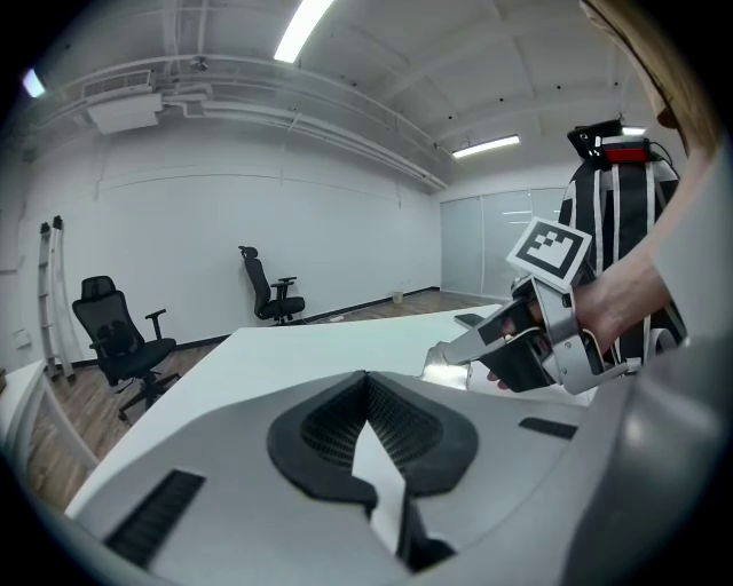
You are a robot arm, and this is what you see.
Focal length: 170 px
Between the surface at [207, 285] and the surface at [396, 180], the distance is three hundred eighty-three centimetres.
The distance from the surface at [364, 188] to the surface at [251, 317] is two hundred seventy-eight centimetres.
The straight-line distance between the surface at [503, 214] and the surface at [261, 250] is four hundred fifty-eight centimetres.
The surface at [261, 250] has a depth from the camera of one hundred ninety-seven centimetres.
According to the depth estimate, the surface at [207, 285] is one hundred fifty-nine centimetres from the camera.
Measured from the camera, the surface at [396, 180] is three hundred thirty-three centimetres away.
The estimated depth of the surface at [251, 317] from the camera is one hundred ninety-seven centimetres.
